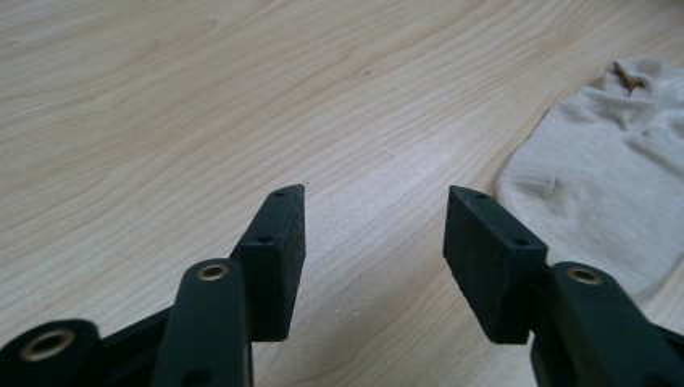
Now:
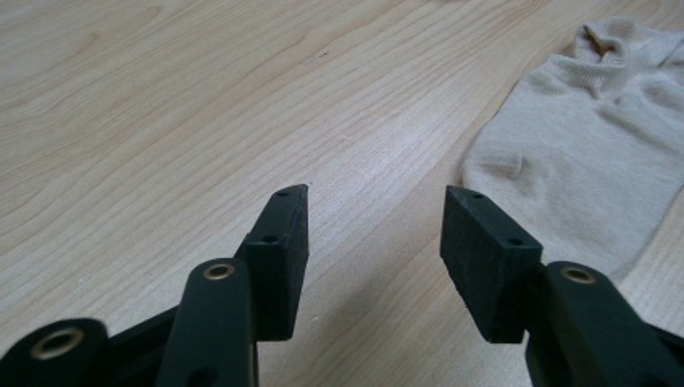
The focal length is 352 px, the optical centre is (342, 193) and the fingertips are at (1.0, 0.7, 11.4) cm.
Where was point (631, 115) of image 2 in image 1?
[659, 147]
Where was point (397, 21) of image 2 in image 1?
[436, 47]
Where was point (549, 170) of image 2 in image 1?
[580, 192]
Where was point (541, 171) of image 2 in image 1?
[572, 193]
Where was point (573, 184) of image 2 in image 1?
[603, 206]
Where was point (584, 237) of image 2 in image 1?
[613, 257]
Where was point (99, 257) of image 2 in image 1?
[155, 242]
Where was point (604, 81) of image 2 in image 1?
[632, 114]
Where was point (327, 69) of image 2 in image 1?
[369, 86]
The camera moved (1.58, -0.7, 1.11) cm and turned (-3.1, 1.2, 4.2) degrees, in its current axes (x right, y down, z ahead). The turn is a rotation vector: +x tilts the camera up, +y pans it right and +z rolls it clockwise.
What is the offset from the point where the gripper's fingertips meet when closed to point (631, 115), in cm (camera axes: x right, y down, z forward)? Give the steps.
In image 1: (659, 147)
Lens distortion: small
Corrected for the turn = (659, 147) rotated by (3.1, -1.2, -4.2) degrees = (644, 106)
Disparity in x = 644 - 631 = 13 px
Pixels from centre = 644 - 342 = 302 px
Depth = (focal length * move right - pixels from centre * move ahead) / disparity = (352 * 1.58 - 302 * 1.11) / 13 = (556.16 - 335.22) / 13 = 220.94 / 13 = 17.0 cm
Right of the camera ≈ 14.2 cm
Down from the camera ≈ -3.9 cm
From the fingertips = (right, down, depth) - fingertips = (14.2, -3.9, 17.0) - (1.0, 0.7, 11.4) = (13.2, -4.6, 5.6) cm
If I closed now, would that point be between the fingertips? no
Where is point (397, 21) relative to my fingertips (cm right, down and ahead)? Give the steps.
In image 1: (436, 47)
Lens distortion: small
Corrected for the turn = (436, 47) rotated by (3.1, -1.2, -4.2) degrees = (419, 19)
Disparity in x = 419 - 397 = 22 px
Pixels from centre = 419 - 342 = 77 px
Depth = (focal length * move right - pixels from centre * move ahead) / disparity = (352 * 1.58 - 77 * 1.11) / 22 = (556.16 - 85.47) / 22 = 470.69 / 22 = 21.4 cm
Right of the camera ≈ 3.4 cm
Down from the camera ≈ -10.6 cm
From the fingertips = (right, down, depth) - fingertips = (3.4, -10.6, 21.4) - (1.0, 0.7, 11.4) = (2.4, -11.3, 10.0) cm
If I closed now, would that point be between the fingertips? no
